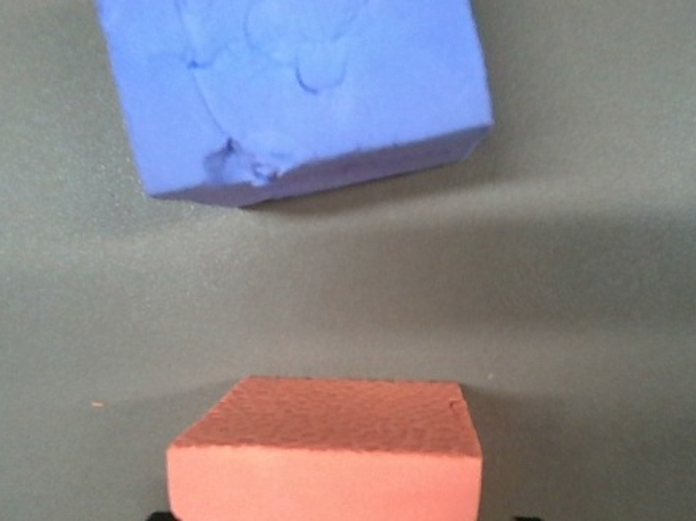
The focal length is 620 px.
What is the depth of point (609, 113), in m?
0.157
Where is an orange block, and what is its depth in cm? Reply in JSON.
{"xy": [326, 510], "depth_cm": 11.6}
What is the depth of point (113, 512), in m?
0.178
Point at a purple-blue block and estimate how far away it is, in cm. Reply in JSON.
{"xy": [294, 56], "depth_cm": 10.2}
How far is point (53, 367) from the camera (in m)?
0.171
